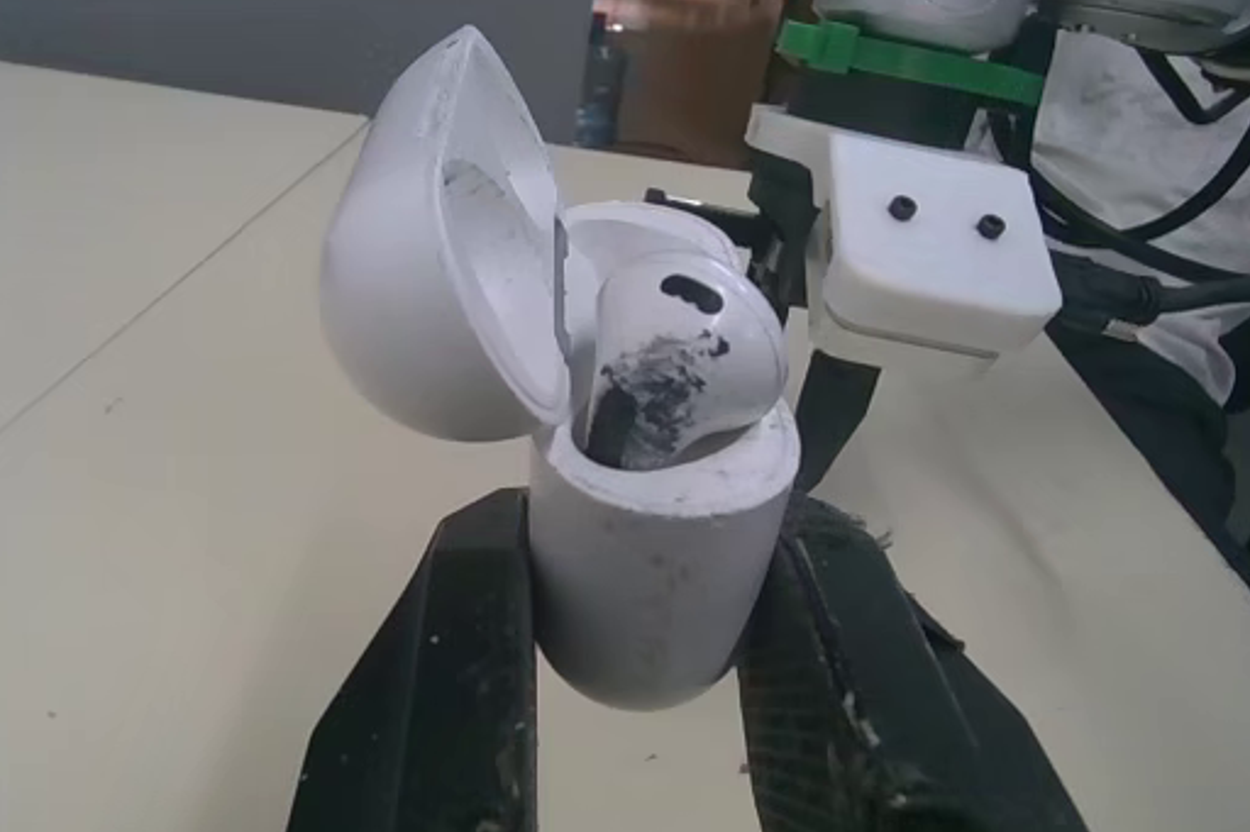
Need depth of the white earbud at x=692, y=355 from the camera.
6.7 cm.
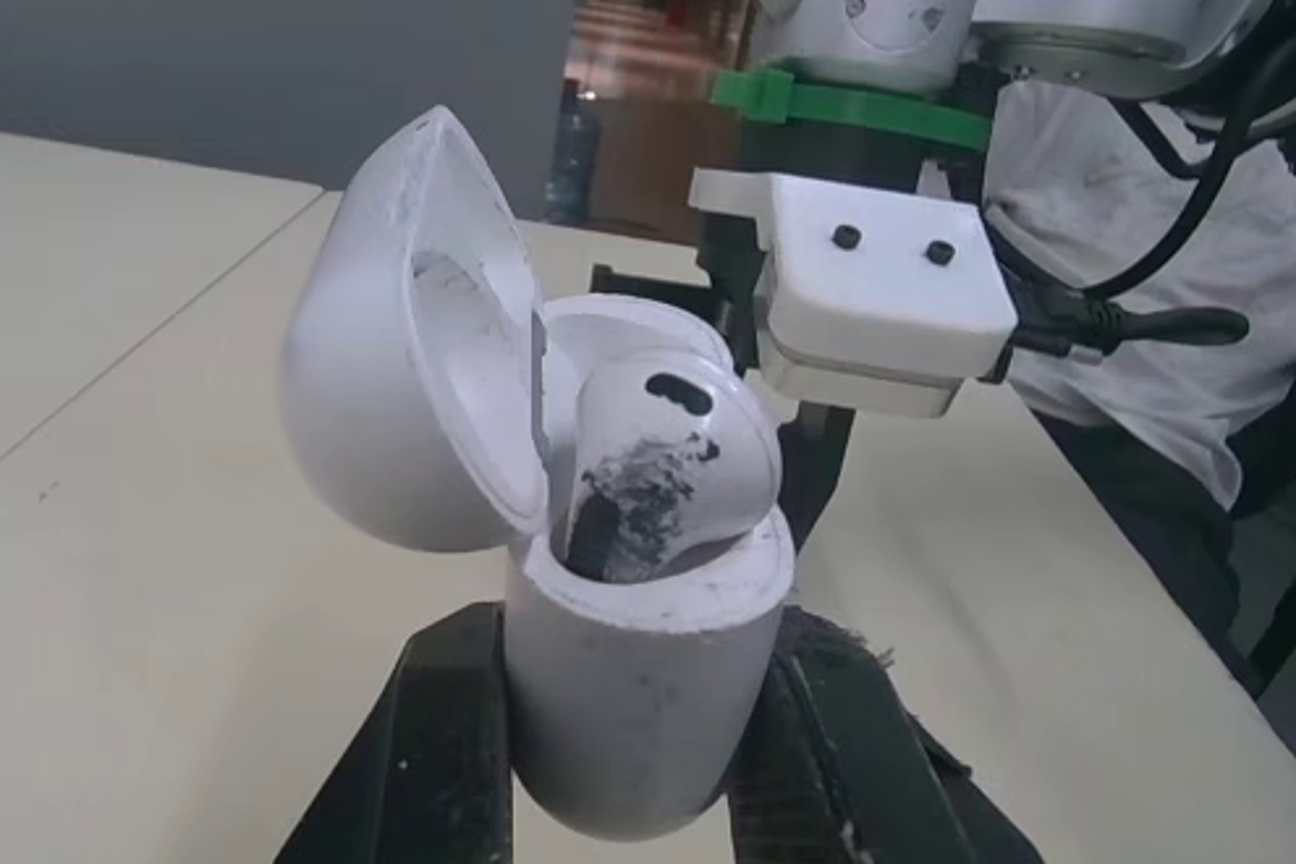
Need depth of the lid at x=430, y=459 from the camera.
6.1 cm.
